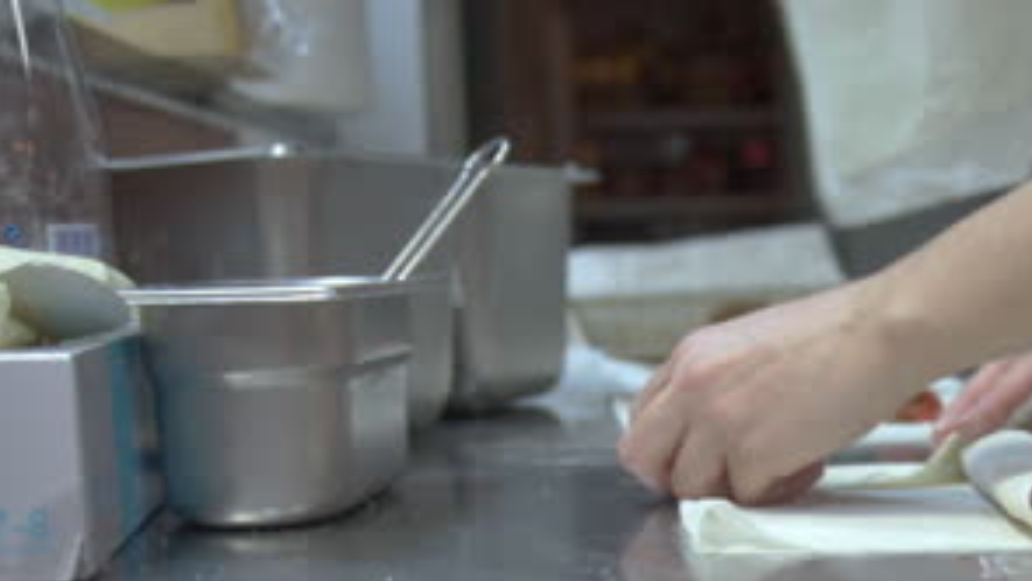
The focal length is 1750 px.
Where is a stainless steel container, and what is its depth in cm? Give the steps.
Location: (365, 239)
Edge pixels: (113, 183), (561, 288)
Size in the image = √((561 − 113)² + (288 − 183)²) = 460 px
Real size ≈ 38.8 cm
Distance = focal length × real size ÷ size in the image = 1750 × 38.8 ÷ 460 = 147.6 cm
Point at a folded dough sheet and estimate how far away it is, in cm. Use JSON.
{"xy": [925, 509], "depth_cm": 118.1}
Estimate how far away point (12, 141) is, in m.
1.24
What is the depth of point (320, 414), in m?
1.11
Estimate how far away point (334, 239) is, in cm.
145.7
